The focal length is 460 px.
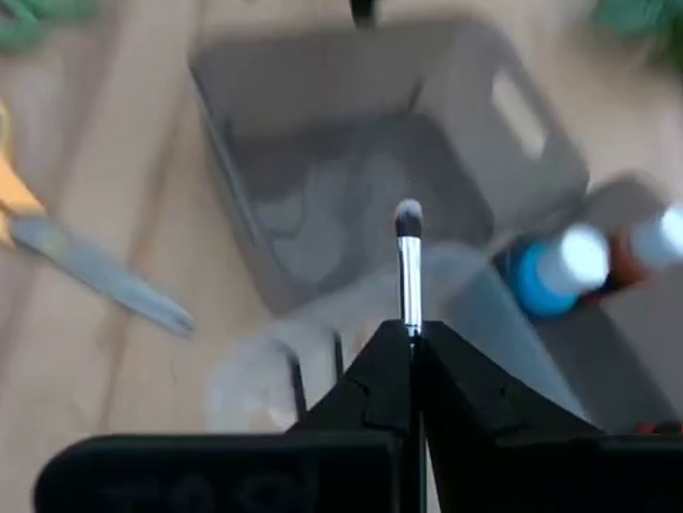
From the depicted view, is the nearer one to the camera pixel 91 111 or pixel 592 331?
pixel 91 111

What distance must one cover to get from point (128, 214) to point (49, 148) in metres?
0.06

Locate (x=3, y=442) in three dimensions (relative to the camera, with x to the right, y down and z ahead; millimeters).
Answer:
(-147, 81, 204)

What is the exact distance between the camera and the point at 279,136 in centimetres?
30.5

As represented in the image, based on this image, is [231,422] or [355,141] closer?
[231,422]

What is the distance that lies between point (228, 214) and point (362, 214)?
0.278 ft

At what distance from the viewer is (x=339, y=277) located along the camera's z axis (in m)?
0.28

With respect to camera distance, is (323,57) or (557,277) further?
(323,57)

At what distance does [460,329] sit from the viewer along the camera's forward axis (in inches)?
10.73

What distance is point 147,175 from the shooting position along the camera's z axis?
0.880 ft

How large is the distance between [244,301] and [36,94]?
16.8 cm

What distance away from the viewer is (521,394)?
67 mm

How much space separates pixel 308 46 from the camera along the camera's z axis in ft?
0.86

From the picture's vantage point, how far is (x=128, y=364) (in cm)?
22.9

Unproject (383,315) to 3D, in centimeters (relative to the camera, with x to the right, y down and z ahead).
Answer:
(2.6, 3.6, 27.7)

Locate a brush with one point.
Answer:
(409, 271)

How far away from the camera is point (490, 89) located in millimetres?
305

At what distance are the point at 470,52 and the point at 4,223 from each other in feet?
0.95
